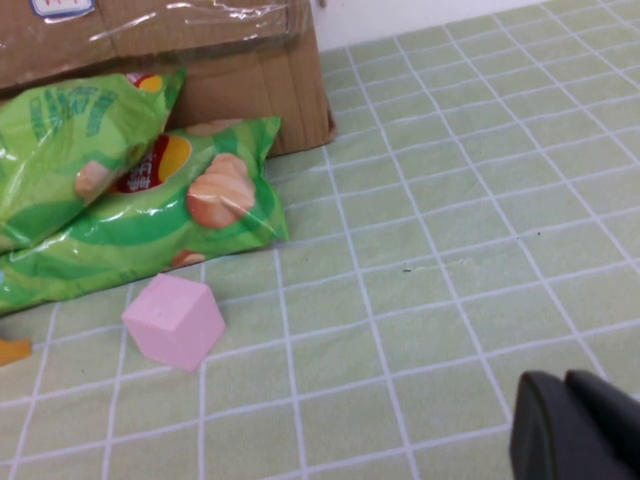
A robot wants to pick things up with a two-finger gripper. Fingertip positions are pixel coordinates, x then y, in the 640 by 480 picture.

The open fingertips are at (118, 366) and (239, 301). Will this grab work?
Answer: Yes

